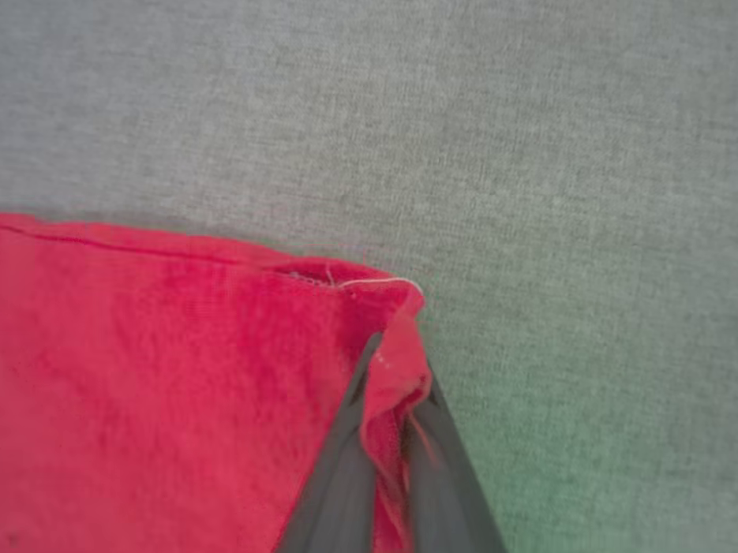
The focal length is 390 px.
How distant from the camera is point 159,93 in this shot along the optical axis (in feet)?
0.452

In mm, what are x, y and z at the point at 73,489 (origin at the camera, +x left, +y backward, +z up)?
(87, -116, -63)

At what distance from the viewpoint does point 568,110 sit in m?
0.123

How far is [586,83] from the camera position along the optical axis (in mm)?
124

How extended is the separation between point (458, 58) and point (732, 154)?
9.3 centimetres

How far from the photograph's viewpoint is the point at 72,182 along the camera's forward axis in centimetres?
13.6

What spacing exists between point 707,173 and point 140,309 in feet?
0.590

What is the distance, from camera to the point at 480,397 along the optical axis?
0.113 m

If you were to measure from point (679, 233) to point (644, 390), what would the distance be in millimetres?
49

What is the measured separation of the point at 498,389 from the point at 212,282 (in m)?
0.089

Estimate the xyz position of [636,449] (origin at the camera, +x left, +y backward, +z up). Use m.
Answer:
(-0.077, -0.107, -0.050)

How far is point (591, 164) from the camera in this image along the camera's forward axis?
119 millimetres

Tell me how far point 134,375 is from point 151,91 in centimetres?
9.7

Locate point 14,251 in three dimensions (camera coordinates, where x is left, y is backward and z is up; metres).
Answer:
(0.113, -0.126, 0.008)

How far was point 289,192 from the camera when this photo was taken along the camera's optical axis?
0.127 metres

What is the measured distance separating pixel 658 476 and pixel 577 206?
82 mm

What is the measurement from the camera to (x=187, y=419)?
0.113 meters

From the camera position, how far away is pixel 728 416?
0.348 ft
